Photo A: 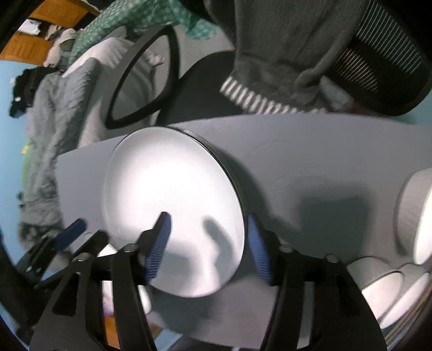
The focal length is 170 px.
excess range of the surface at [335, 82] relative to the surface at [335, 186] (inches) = 4
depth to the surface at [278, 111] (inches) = 12
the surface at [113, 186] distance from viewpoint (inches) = 7
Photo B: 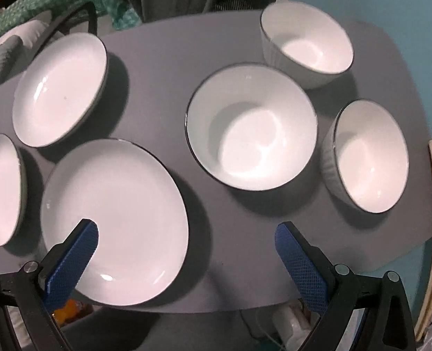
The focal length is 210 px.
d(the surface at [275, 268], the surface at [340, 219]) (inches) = 4
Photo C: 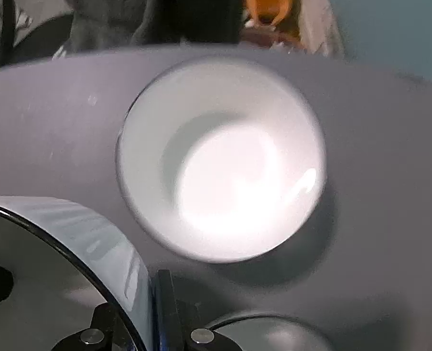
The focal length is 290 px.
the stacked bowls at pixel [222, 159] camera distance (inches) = 8
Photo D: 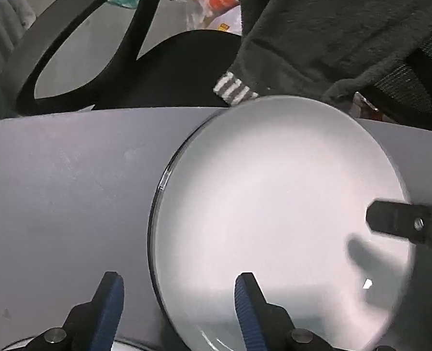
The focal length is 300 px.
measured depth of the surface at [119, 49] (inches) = 17
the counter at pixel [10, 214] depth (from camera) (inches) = 6
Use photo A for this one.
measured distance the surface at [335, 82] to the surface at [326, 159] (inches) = 10
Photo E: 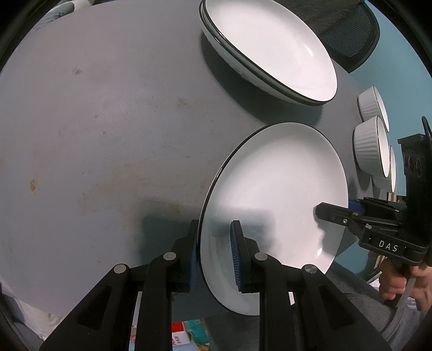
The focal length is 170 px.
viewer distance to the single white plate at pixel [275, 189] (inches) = 5
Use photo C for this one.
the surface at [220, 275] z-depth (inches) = 8
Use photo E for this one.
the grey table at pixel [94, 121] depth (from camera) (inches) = 4
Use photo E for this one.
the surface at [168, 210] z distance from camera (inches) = 5
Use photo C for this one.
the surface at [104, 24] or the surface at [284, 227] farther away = surface at [104, 24]
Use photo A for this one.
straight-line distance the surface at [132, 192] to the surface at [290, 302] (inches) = 7
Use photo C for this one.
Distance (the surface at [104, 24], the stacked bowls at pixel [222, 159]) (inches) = 14
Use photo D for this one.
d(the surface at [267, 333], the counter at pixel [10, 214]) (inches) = 7
